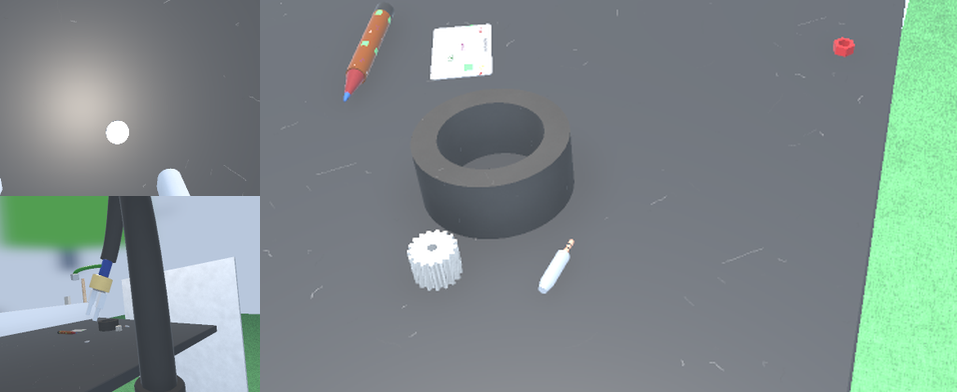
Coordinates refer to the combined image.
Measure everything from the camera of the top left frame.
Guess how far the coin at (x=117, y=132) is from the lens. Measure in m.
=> That's 0.258 m.
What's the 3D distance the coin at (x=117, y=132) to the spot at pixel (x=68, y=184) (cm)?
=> The distance is about 6.6 cm.
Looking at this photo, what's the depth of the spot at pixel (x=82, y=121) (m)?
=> I'd estimate 0.250 m.
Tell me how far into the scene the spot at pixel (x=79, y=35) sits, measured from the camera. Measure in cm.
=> Depth: 24.9 cm.
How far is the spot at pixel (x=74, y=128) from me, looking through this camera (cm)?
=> The spot at pixel (x=74, y=128) sits about 24.8 cm away.
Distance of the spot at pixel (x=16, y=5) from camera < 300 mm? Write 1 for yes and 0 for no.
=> 1
